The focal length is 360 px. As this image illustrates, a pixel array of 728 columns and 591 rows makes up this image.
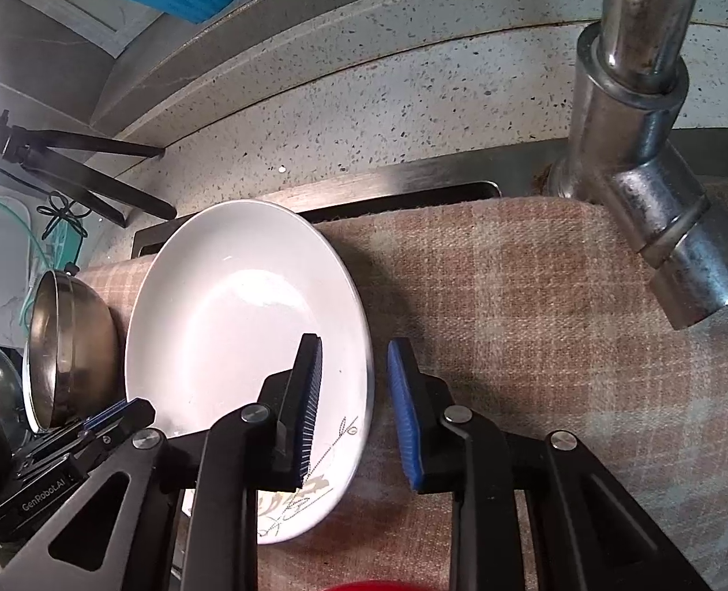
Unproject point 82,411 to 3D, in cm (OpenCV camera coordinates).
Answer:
(-20.8, 9.5, 19.4)

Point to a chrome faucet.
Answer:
(642,110)

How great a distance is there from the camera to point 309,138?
23.4cm

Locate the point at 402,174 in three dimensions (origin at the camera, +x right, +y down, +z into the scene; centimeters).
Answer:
(2.2, -6.9, 19.5)

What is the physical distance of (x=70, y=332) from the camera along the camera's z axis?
187 mm

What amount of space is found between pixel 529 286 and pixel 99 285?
37.7 centimetres

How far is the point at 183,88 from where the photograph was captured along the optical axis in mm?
245

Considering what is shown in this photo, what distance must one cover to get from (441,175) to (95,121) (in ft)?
1.230

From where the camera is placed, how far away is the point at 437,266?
0.151m

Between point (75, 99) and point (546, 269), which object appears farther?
point (75, 99)

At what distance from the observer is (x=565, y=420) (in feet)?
0.388

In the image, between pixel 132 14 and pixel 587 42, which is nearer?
pixel 587 42

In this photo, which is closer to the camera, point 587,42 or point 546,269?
point 587,42

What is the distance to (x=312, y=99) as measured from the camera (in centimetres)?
23.9

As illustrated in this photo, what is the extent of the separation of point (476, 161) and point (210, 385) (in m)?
0.199

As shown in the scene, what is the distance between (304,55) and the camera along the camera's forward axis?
21.2 cm

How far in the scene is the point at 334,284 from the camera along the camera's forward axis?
0.492ft

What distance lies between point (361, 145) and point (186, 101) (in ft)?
0.574
